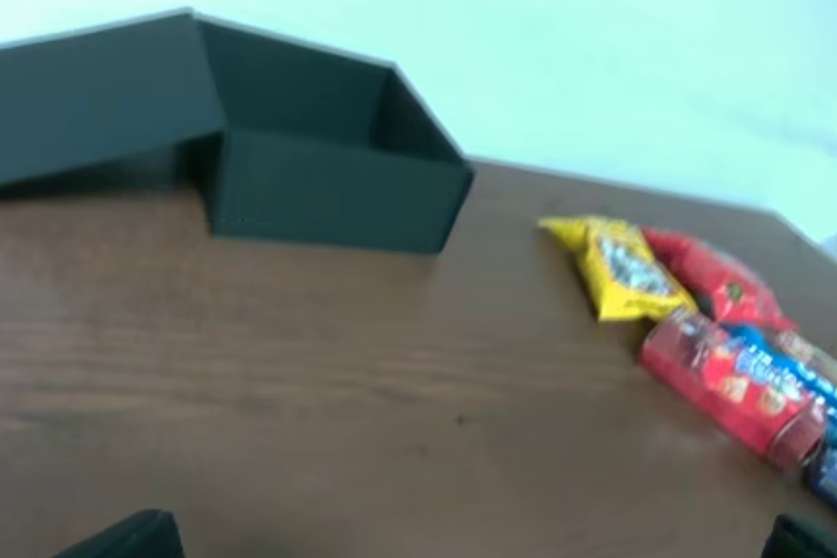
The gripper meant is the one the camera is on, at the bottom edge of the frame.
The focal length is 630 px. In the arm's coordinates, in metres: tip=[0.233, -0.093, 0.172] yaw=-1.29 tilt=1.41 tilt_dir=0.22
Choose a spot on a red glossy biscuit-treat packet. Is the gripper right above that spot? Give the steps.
Red glossy biscuit-treat packet: pixel (719, 370)
Where the gripper would land: below the picture
Offset right in the picture: about 0.259 m
Offset up in the picture: about 0.307 m
Picture right, in the arm's axes = (cos(yaw), sin(yaw)) = (cos(-1.29), sin(-1.29)) = (0.277, -0.961)
Picture up, in the arm's axes = (-sin(yaw), cos(yaw)) = (0.961, 0.277)
Move = offset right * picture right + offset up * picture up = 0.259 * (0.277, -0.961) + 0.307 * (0.961, 0.277) = (0.367, -0.164) m
New position = tip + move = (0.233, -0.093) + (0.367, -0.164) = (0.600, -0.257) m
Distance to move = sqrt(0.367^2 + (-0.164)^2) = 0.402 m
Lined up (within 0.02 m)? 0.402 >= 0.02, so no
